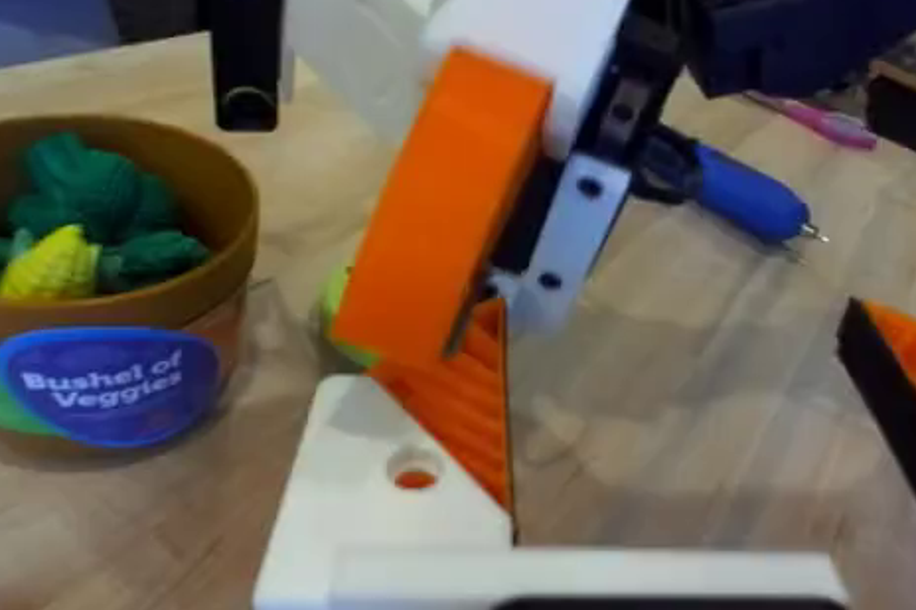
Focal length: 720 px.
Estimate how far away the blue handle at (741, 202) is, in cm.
57.6
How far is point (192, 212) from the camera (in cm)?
35.3
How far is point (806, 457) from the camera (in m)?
0.406
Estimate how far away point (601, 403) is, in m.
0.404
